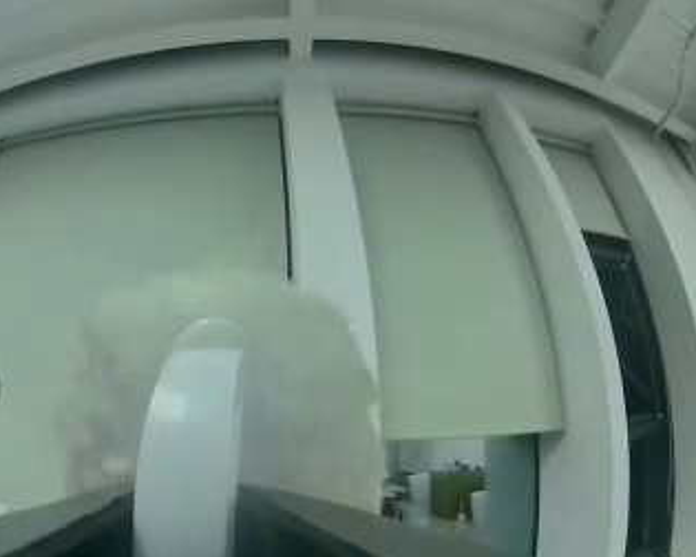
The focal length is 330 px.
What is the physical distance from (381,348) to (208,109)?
1.270m

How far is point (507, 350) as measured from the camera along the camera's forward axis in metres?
1.252

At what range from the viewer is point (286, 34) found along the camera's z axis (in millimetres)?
1323

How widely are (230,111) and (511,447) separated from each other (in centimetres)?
184.8

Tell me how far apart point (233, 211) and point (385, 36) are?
1081 mm

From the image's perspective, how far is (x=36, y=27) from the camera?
0.907m

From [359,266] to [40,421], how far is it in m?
1.129

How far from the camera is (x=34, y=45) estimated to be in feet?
3.147

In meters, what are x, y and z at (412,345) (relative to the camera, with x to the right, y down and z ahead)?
(0.214, 0.215, 1.140)

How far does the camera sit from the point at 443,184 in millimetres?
1516

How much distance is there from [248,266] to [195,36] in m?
1.053

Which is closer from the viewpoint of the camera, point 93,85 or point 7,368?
point 7,368

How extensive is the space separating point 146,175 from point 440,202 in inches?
47.46

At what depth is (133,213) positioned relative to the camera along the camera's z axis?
1.072 meters

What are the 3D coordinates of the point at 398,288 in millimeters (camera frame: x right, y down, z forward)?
(175, 33, 1220)

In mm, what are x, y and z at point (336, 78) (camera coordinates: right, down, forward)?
(2, -900, 1474)

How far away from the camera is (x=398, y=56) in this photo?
1.577 metres

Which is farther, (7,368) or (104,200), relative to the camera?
(104,200)

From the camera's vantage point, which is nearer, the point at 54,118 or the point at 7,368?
the point at 7,368

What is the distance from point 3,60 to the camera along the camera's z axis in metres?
0.925

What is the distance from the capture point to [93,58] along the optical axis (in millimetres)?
1071
